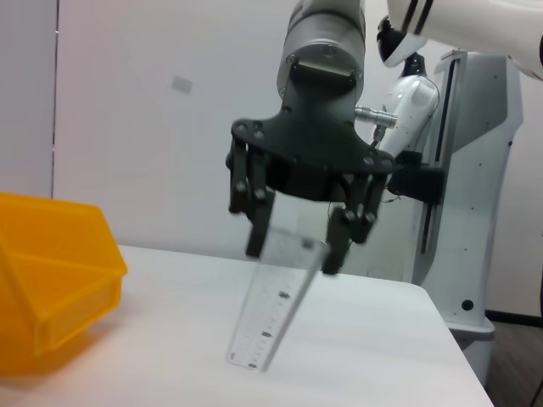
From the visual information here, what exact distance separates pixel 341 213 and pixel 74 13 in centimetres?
65.0

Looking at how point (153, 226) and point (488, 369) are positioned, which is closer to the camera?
point (153, 226)

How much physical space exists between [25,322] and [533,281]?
268.5 cm

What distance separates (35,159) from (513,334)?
252.9 cm

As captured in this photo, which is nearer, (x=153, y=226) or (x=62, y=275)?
(x=62, y=275)

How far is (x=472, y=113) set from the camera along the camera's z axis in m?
1.905

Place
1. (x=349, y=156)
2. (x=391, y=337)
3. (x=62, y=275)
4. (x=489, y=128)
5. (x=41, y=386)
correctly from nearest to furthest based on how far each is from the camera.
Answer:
(x=349, y=156) → (x=41, y=386) → (x=62, y=275) → (x=391, y=337) → (x=489, y=128)

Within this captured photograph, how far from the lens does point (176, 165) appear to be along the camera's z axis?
0.821 m

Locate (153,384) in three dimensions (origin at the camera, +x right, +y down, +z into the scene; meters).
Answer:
(-0.092, 0.148, 0.430)

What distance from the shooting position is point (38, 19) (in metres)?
0.748

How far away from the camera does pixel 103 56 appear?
799mm

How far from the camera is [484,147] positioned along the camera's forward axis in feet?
6.225

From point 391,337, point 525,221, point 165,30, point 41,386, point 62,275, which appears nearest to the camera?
point 41,386

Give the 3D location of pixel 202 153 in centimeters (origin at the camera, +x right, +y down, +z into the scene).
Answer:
(-10.0, -8.2, 81.5)

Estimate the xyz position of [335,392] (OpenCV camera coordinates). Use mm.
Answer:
(60, 161, 448)

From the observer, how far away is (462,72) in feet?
6.174

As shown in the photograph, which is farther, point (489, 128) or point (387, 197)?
point (387, 197)

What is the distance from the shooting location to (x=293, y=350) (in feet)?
1.695

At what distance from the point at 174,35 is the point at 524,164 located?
7.203 ft

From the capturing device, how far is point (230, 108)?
31.50 inches

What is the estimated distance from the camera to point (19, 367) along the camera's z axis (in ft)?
1.377

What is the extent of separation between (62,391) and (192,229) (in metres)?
0.444

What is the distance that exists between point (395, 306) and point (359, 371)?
20.6 centimetres
